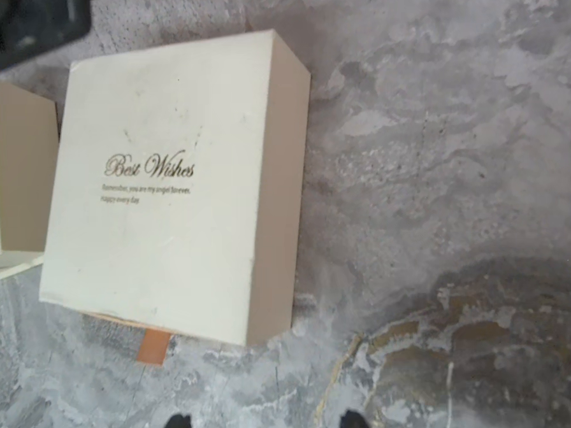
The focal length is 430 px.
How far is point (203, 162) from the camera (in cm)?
14.1
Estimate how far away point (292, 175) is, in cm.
15.3
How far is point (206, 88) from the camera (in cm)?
14.4
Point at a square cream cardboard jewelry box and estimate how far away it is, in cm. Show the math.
Location: (175, 207)
Endpoints: (163, 330), (186, 43)
Apparent span = √((186 - 163)² + (330 - 43)²) = 288 px
Actual span ≈ 9.1 cm
Distance = focal length × actual span / apparent span = 430 × 9.1 / 288 = 13.6 cm
